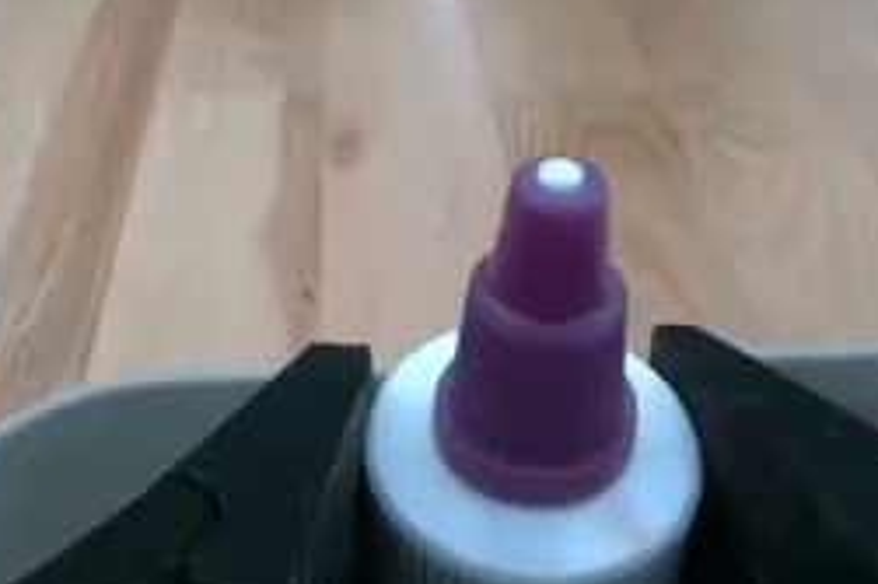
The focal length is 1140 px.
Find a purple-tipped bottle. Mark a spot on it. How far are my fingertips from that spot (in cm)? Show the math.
Where the fingertips would meet: at (514, 369), depth ≈ 10.9 cm
Purple-tipped bottle: at (536, 400), depth ≈ 7.7 cm
Forward = object depth - fingertip depth = 7.7 - 10.9 = -3.2 cm
Right of the fingertips ≈ -0.2 cm
Down from the fingertips ≈ -0.3 cm
Straight-line distance = √(forward² + right² + down²) = √((-3.2)² + (-0.2)² + (-0.3)²) = 3.2 cm
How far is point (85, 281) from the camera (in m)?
0.214
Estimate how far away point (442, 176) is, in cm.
24.1
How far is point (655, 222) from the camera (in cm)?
23.2
